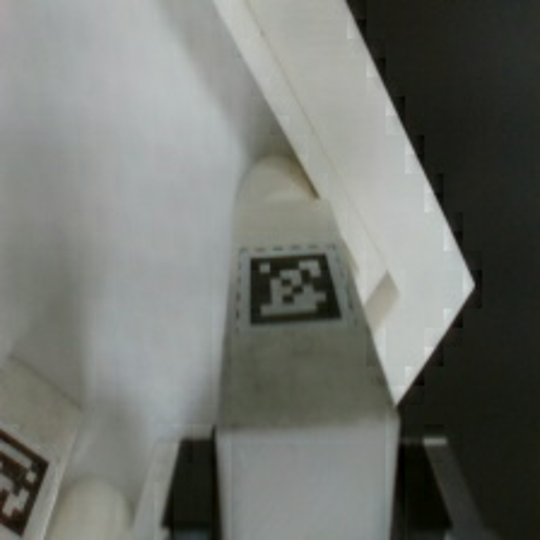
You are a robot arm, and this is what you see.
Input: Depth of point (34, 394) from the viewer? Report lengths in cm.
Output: The depth of point (34, 394) is 15.1 cm.
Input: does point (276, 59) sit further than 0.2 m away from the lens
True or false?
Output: false
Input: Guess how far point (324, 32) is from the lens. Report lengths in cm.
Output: From the lens, point (324, 32) is about 11.3 cm away.
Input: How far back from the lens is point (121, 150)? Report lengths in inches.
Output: The range from the camera to point (121, 150) is 5.5 in.
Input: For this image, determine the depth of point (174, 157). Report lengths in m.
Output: From where the picture was taken, point (174, 157) is about 0.143 m away.
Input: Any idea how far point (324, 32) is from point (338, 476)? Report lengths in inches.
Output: The direct distance between point (324, 32) and point (338, 476) works out to 3.1 in.
